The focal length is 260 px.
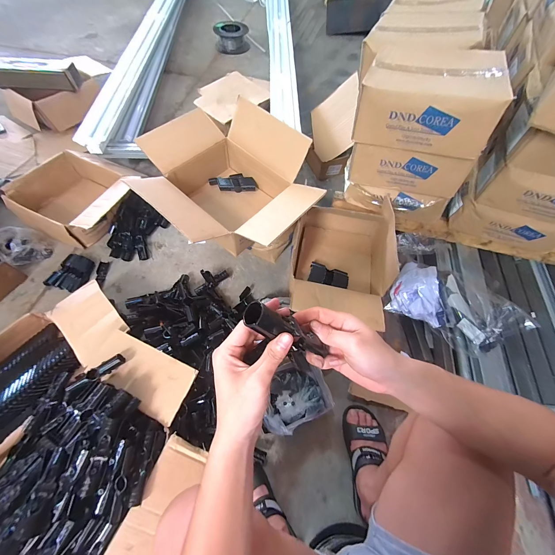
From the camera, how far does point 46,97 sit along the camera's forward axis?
120.4cm

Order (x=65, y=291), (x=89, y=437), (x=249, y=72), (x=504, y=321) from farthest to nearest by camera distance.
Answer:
(x=249, y=72)
(x=65, y=291)
(x=504, y=321)
(x=89, y=437)

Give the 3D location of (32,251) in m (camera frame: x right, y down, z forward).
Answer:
(-0.899, -0.096, 0.952)

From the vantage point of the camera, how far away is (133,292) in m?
0.904

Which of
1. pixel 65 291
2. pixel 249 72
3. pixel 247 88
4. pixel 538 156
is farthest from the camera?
pixel 249 72

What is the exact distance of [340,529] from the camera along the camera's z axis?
628 millimetres

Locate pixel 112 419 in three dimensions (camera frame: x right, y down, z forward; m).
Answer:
(-0.346, 0.298, 0.545)

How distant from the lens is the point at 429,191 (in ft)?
2.505

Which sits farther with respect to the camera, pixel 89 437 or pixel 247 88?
pixel 247 88

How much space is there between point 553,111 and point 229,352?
2.483 feet

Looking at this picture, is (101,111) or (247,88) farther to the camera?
(247,88)

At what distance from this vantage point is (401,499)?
0.430m

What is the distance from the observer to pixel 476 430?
1.030 feet

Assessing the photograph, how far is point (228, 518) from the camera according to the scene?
25.6 cm

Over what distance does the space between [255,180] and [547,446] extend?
3.120ft

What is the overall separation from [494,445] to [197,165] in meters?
0.976

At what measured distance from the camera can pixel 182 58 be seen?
5.542 ft

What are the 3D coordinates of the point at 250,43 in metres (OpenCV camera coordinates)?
(-0.188, -1.643, 1.826)

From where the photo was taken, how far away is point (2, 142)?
4.164 feet

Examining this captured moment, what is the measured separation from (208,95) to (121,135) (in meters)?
0.445

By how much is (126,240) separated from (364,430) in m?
1.008

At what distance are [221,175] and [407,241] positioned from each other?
2.366 feet

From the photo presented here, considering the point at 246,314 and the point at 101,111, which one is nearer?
the point at 246,314
